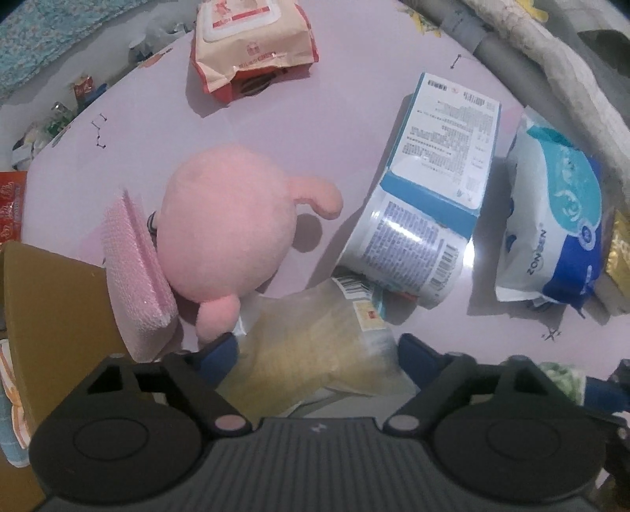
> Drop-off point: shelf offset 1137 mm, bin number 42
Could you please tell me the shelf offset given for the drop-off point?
The shelf offset for the drop-off point is 1137 mm.
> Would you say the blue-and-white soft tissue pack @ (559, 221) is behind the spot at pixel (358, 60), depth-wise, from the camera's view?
nope
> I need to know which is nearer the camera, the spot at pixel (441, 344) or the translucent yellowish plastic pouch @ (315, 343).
the translucent yellowish plastic pouch @ (315, 343)
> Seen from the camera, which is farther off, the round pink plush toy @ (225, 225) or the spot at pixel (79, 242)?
the spot at pixel (79, 242)
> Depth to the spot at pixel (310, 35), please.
approximately 7.6 inches
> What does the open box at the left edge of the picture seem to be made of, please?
Brown cardboard
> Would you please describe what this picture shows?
A black two-jawed gripper reaches over a pale surface scattered with a pink plush toy, a pink sponge-like pad, a translucent pouch, a white container, a blue-and-white box and soft packs.
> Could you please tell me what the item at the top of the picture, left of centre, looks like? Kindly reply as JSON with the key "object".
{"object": "beige and red soft pack with a white lid"}
